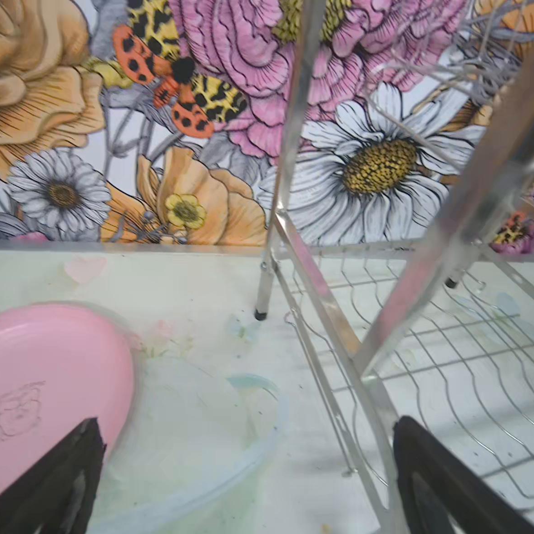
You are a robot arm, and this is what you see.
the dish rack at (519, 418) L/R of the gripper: Right.
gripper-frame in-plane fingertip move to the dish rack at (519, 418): 294mm right, 201mm down.
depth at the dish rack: 330mm.
